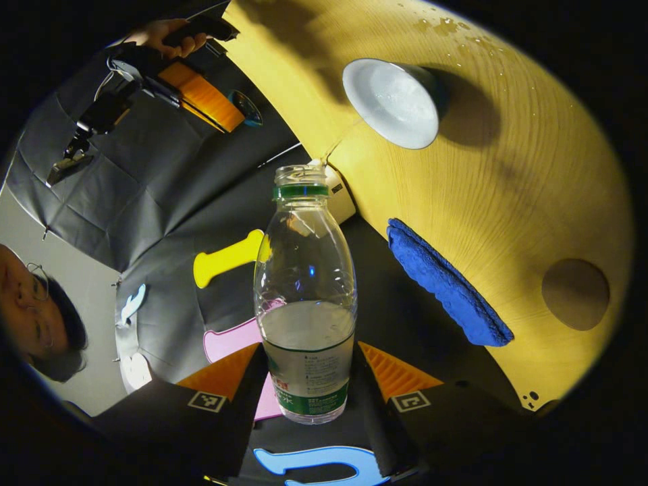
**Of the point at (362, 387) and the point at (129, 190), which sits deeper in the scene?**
The point at (129, 190).

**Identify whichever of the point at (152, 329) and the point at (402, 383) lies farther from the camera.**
The point at (152, 329).

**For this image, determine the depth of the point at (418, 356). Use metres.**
~0.349 meters.

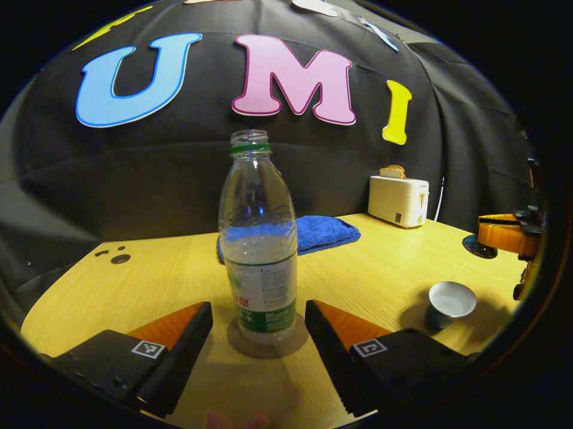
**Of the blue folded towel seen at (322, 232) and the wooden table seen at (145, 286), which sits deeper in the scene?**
The blue folded towel.

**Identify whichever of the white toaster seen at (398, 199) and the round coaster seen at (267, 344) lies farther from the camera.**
The white toaster.

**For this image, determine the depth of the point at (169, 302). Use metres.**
~0.204 meters.

